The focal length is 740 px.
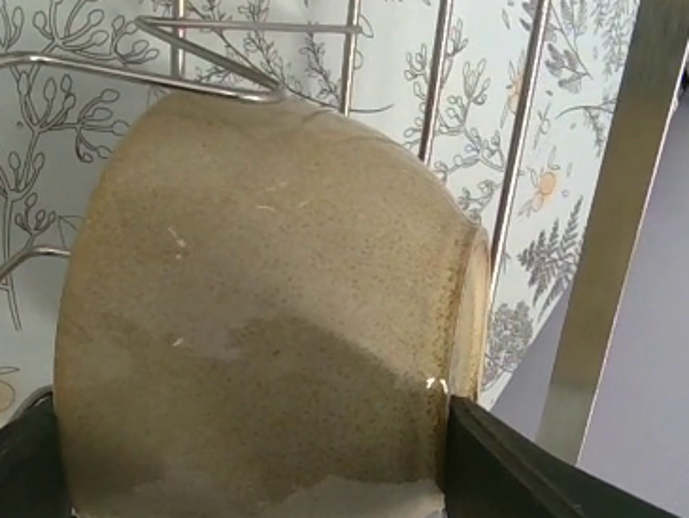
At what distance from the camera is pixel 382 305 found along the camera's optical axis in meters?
0.126

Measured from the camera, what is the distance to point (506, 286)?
14.89 inches

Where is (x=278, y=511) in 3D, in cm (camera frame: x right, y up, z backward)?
(-1.1, -4.3, -12.4)

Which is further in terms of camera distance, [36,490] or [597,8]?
[597,8]

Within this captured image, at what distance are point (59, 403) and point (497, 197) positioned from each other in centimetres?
26.0

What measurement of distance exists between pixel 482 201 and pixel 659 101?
0.157m

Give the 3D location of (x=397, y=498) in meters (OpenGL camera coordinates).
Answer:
(0.009, -0.043, -0.131)

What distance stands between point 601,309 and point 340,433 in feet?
0.344

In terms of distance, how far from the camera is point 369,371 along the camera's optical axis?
0.124m

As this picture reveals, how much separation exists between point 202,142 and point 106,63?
86 millimetres

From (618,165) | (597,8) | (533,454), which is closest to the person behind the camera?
(533,454)

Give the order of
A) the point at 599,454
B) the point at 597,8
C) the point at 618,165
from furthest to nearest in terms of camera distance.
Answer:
the point at 599,454, the point at 597,8, the point at 618,165

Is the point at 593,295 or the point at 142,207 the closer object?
the point at 142,207

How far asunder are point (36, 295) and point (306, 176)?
0.373ft

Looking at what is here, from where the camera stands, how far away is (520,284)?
1.267ft

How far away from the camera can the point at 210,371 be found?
0.120 metres

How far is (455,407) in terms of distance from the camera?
13.6cm

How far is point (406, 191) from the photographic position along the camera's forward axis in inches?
5.37

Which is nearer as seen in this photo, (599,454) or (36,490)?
(36,490)

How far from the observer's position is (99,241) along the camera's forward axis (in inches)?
4.85

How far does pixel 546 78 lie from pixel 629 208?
0.167m

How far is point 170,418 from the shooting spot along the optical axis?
0.392ft

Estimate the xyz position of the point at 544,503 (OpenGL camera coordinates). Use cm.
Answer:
(2.5, -3.0, -9.2)
